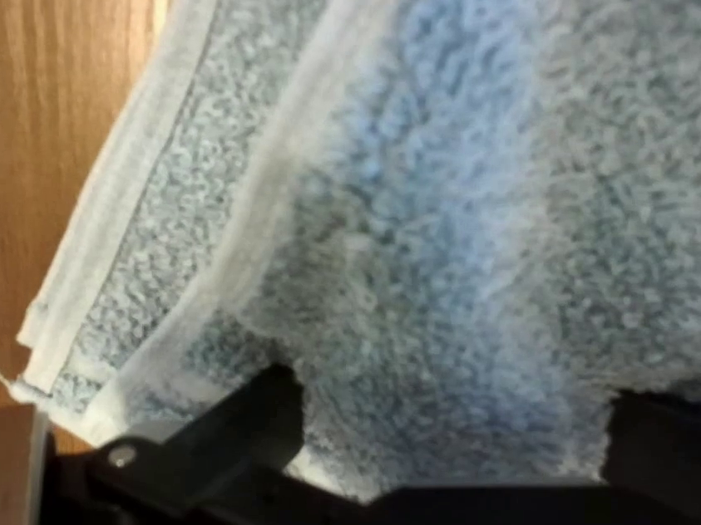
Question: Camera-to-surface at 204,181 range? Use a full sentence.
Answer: The surface at 204,181 has a depth from the camera of 11.9 cm.

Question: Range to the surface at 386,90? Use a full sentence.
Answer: From the lens, the surface at 386,90 is about 10.1 cm away.

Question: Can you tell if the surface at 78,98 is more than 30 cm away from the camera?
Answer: No.

